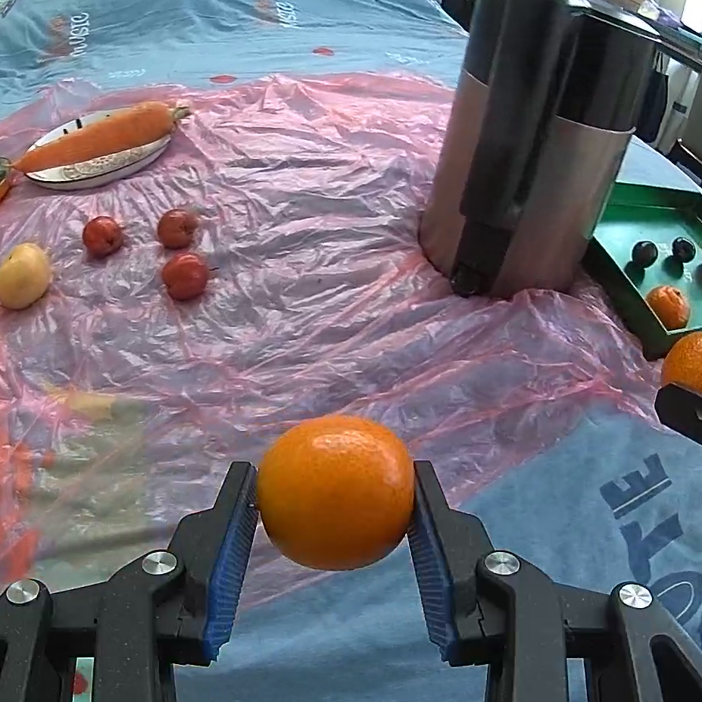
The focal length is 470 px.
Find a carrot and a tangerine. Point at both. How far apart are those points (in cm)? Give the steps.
Carrot: pixel (145, 122), depth ≈ 44.5 cm
Tangerine: pixel (334, 481), depth ≈ 9.5 cm
Offset in the image plane ≈ 35.2 cm
Depth offset = 44.5 − 9.5 = 35.0 cm
Straight-line distance = √(offset in the image plane² + depth offset²) = √(35.2² + 35.0²) = 49.6 cm
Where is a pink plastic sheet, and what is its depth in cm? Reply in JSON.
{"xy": [48, 440], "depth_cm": 24.1}
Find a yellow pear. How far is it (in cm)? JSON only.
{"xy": [23, 276], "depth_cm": 29.6}
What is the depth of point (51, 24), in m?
0.79
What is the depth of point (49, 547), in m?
0.20
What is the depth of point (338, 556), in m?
0.10
